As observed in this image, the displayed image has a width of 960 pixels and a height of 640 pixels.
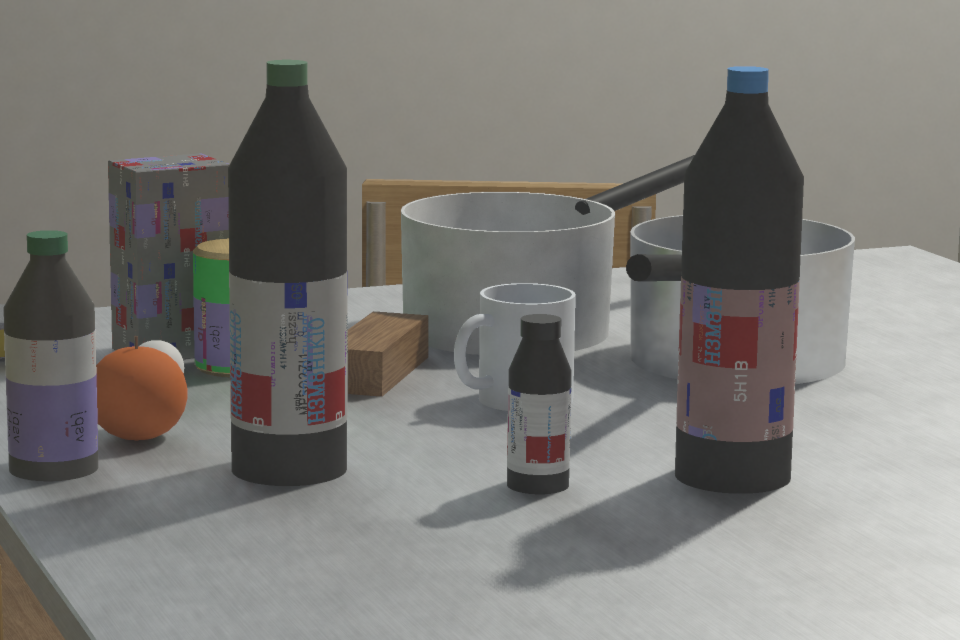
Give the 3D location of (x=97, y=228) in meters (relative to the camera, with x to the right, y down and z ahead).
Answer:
(-0.710, -0.170, 4.541)

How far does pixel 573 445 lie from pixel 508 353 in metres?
0.122

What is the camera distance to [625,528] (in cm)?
173.6

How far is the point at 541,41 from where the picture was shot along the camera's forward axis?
4.438 metres

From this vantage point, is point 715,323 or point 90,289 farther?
point 90,289

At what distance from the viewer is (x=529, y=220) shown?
238.1 centimetres

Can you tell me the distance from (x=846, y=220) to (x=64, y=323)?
9.425 ft

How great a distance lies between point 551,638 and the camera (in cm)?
152.1

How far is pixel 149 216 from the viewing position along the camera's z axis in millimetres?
2143

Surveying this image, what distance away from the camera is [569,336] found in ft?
6.687

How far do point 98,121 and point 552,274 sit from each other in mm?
2435

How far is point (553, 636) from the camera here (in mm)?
1525

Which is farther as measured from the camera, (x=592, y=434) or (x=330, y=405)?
(x=592, y=434)

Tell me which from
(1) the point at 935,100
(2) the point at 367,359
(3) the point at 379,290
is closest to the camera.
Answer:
(2) the point at 367,359

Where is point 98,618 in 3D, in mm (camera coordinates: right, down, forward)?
(-241, 189, 1546)

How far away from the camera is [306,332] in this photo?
1799 millimetres

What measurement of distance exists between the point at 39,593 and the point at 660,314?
69.6cm
